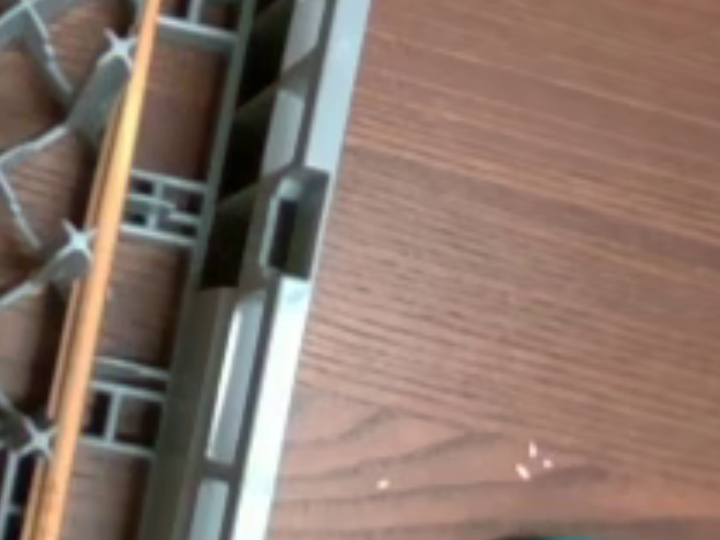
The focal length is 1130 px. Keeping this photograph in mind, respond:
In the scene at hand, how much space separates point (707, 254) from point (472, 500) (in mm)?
131

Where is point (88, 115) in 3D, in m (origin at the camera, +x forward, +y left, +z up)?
(0.356, 0.087, 0.050)

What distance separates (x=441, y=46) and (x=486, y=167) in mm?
47

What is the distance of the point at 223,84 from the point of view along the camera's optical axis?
1.281 ft

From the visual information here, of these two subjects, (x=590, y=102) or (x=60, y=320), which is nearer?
(x=60, y=320)

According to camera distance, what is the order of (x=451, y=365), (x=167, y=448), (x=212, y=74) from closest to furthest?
(x=167, y=448) < (x=212, y=74) < (x=451, y=365)

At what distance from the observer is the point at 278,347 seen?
0.294m

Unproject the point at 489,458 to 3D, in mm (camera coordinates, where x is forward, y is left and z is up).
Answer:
(425, -44, -68)

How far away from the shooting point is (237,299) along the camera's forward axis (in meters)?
0.327

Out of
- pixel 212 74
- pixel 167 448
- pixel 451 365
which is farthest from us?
pixel 451 365

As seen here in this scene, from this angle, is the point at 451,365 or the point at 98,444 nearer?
the point at 98,444

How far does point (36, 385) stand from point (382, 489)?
130 millimetres

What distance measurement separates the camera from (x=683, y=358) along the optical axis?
0.458 meters

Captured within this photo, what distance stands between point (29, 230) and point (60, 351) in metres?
0.043

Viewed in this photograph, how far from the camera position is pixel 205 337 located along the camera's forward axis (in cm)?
34.3

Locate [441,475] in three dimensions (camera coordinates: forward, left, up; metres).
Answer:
(0.418, -0.027, -0.074)

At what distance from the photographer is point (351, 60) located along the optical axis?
310 millimetres

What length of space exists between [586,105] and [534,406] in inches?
4.48

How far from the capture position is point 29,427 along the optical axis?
0.346 m

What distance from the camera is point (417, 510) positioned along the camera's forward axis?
413 millimetres

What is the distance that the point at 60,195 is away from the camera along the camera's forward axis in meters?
0.373

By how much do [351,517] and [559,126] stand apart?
0.164m
